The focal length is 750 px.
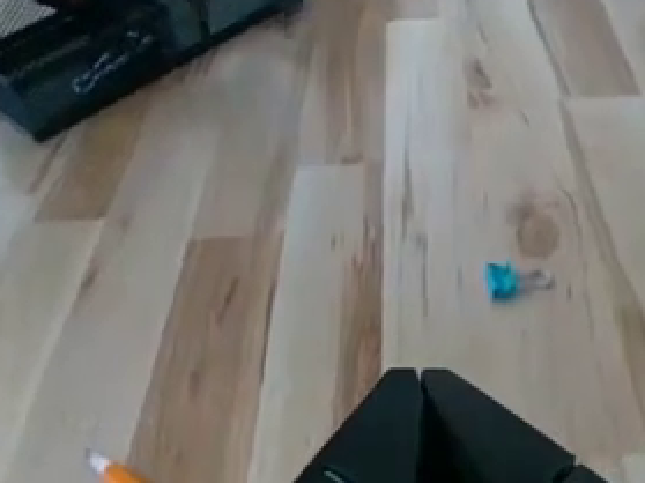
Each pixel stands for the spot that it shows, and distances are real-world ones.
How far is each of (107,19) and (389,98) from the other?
18.7 cm

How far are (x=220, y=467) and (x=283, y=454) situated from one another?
2.1cm

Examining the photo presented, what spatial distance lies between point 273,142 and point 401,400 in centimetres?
31.2

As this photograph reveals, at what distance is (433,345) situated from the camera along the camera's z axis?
27.8 cm

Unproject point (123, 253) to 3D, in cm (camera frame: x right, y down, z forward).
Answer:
(-8.9, 0.6, 34.4)

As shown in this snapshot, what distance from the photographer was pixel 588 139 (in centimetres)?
35.8

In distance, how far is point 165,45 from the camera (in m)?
0.46

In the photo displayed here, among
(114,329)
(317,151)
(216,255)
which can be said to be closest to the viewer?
(114,329)

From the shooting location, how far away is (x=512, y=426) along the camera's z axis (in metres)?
0.08

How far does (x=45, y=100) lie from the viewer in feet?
1.37

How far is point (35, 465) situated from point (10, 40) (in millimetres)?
287

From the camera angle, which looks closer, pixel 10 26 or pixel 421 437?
pixel 421 437

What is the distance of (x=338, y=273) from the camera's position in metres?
0.31

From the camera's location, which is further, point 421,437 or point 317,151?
point 317,151

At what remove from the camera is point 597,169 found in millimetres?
340

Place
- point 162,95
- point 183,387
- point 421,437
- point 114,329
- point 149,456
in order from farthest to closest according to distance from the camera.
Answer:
point 162,95 → point 114,329 → point 183,387 → point 149,456 → point 421,437

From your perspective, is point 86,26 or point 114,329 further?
point 86,26

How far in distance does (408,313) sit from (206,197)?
12.5 cm

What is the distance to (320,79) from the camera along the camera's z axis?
0.43 meters

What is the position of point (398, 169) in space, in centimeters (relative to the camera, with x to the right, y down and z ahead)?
(3.7, -3.4, 36.0)

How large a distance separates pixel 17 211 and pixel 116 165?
0.05 meters

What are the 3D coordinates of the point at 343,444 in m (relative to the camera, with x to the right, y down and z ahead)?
(0.002, 0.021, 0.077)

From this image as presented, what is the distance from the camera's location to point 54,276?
1.108 feet
